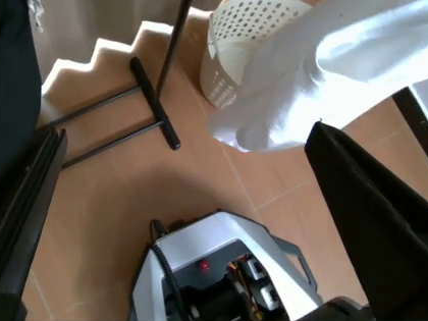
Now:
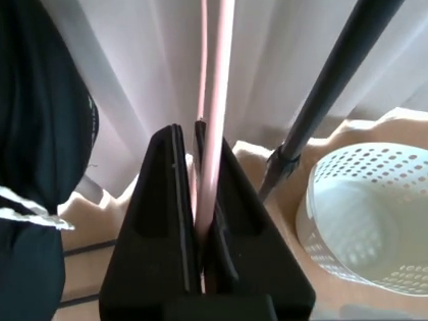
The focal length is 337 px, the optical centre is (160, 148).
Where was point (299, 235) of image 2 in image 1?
[204, 91]
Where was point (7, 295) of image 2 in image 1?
[4, 80]
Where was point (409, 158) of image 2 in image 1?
[276, 7]
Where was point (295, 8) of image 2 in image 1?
out of view
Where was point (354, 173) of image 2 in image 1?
[238, 33]
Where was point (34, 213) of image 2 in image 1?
out of view
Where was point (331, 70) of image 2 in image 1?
out of view
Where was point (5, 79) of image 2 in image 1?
out of view
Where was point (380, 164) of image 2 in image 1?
[257, 18]
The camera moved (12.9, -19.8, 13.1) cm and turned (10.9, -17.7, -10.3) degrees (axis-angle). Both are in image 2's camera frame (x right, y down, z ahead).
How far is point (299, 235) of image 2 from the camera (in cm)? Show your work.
Same point in image 1: (204, 91)
Lens distortion: small
With the camera's turn undone = (204, 91) rotated by (-10.9, 17.7, 10.3) degrees = (321, 173)
Parallax in y = 173 - 235 = -62 px
Pixels from centre = 173 - 148 = 25 px
Depth = (focal length * move down - pixels from centre * move ahead) / parallax = (337 * (-19.8) - 25 * 13.1) / (-62) = (-6672.6 - 327.5) / (-62) = -7000.1 / (-62) = 112.9 cm
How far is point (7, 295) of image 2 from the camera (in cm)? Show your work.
Same point in image 1: (4, 80)
Lens distortion: small
With the camera's turn undone = (4, 80) rotated by (-10.9, 17.7, 10.3) degrees = (127, 133)
Parallax in y = 133 - 295 = -162 px
Pixels from centre = 133 - 148 = -15 px
Depth = (focal length * move down - pixels from centre * move ahead) / parallax = (337 * (-19.8) - (-15) * 13.1) / (-162) = (-6672.6 - (-196.5)) / (-162) = -6476.1 / (-162) = 40.0 cm
